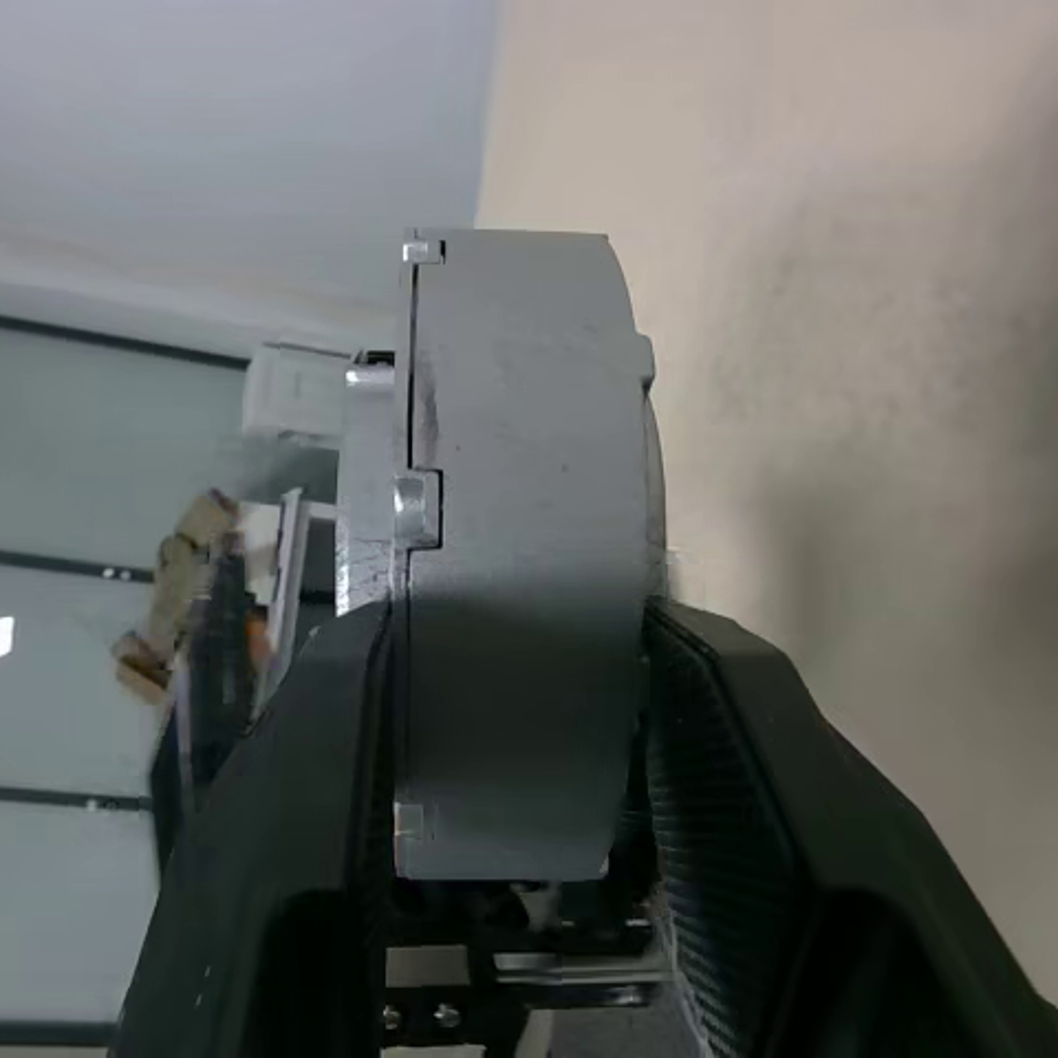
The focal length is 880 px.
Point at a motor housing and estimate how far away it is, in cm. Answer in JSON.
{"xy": [514, 554], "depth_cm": 8.9}
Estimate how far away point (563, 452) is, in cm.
9.1
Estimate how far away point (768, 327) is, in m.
0.26
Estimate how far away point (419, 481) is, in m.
0.09
